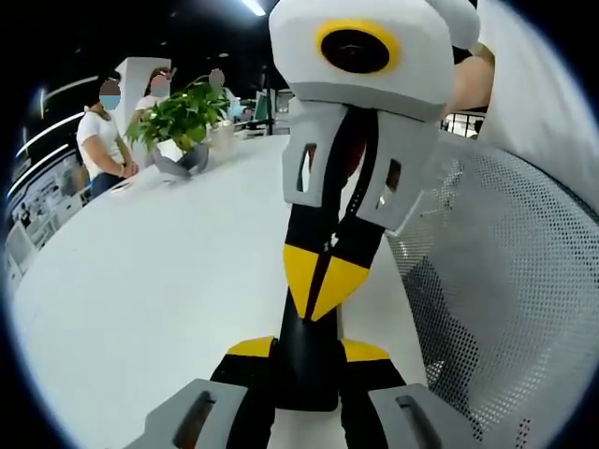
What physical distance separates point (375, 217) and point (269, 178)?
37.0cm

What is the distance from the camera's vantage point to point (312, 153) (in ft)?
0.34

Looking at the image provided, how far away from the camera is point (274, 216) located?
273 mm

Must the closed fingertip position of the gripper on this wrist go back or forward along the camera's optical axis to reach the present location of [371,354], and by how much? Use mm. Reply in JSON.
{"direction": "back", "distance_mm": 43}

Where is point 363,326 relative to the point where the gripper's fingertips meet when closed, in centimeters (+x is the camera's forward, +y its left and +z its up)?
(1.2, -4.3, -1.4)

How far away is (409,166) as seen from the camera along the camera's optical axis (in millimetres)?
84

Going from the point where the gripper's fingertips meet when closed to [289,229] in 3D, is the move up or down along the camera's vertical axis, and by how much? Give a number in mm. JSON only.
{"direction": "up", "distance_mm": 57}

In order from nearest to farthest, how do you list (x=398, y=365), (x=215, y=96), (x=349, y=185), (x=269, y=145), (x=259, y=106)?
(x=398, y=365) < (x=349, y=185) < (x=215, y=96) < (x=269, y=145) < (x=259, y=106)

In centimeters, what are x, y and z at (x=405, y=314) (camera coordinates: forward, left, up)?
(14.3, -8.0, -6.1)

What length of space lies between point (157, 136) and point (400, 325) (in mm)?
725

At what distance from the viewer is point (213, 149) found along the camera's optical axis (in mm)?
531

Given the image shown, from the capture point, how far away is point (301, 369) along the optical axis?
0.09 meters

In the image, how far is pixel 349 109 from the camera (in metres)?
0.09

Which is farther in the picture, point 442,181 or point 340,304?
point 442,181

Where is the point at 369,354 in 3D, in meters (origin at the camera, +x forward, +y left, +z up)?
(0.083, -0.029, -0.055)

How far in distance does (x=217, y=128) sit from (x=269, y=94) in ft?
4.16

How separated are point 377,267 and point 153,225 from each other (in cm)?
34.4

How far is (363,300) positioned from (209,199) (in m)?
0.32

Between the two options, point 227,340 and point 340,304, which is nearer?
point 227,340

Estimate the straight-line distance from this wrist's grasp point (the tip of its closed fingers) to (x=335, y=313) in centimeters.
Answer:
2.4

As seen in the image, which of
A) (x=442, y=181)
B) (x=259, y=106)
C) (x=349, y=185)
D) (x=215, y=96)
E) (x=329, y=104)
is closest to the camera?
(x=329, y=104)

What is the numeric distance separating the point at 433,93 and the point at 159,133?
65.7 centimetres

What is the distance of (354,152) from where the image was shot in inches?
4.26

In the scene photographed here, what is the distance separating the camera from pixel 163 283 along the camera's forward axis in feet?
0.53

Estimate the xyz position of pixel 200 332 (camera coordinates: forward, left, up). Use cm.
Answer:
(12.6, 8.5, -7.1)

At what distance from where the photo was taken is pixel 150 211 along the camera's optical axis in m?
0.30

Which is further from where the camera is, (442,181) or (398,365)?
(442,181)
